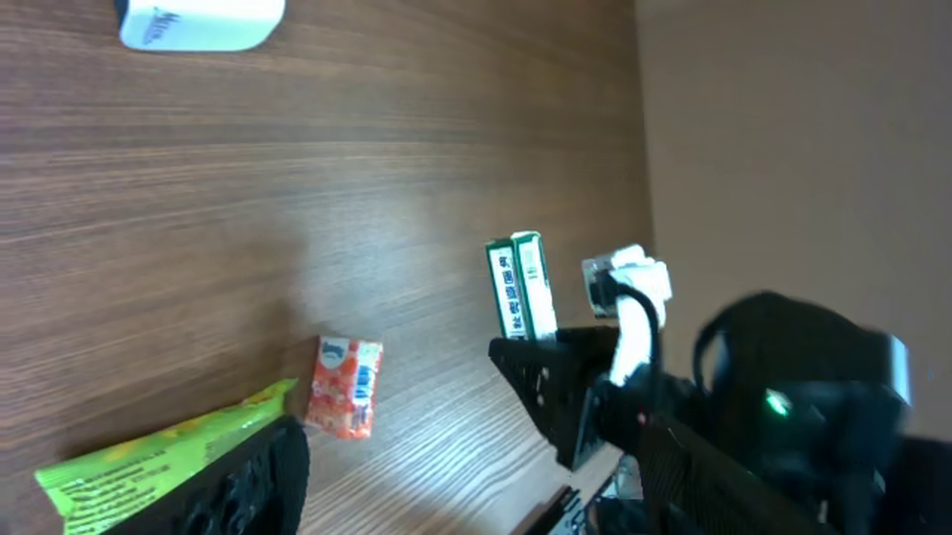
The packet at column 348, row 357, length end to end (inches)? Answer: 2.8 in
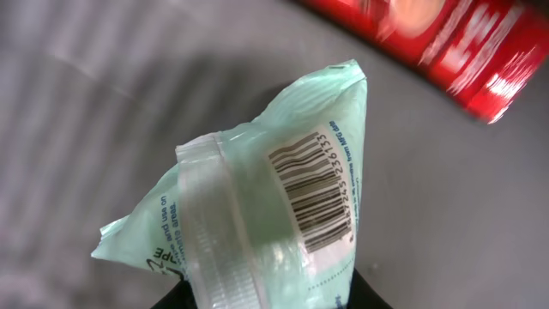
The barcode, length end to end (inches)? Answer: 1.0 in
